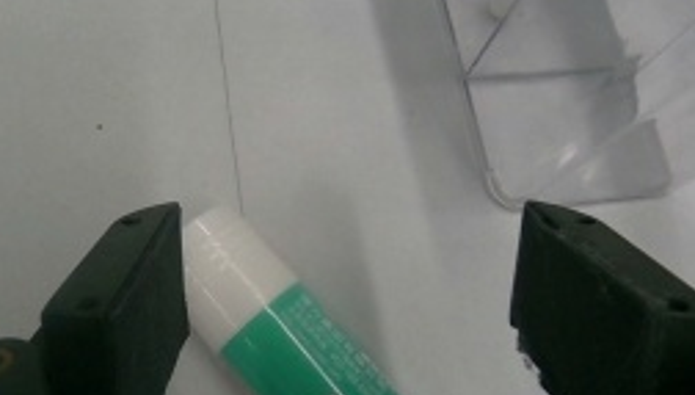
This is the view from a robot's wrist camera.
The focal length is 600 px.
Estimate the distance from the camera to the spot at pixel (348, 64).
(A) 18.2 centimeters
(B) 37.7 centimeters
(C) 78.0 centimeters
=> A
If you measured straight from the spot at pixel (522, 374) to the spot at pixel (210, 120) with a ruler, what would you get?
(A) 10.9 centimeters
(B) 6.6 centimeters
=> A
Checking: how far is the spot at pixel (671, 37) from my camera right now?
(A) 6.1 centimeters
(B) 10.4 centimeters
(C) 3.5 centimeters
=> B
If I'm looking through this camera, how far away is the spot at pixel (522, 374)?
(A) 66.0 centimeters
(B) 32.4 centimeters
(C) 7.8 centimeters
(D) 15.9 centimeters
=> D
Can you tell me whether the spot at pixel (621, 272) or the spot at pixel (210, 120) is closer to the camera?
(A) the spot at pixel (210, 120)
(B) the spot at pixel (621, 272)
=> B
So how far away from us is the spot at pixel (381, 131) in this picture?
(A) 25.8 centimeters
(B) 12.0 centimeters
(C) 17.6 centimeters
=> C
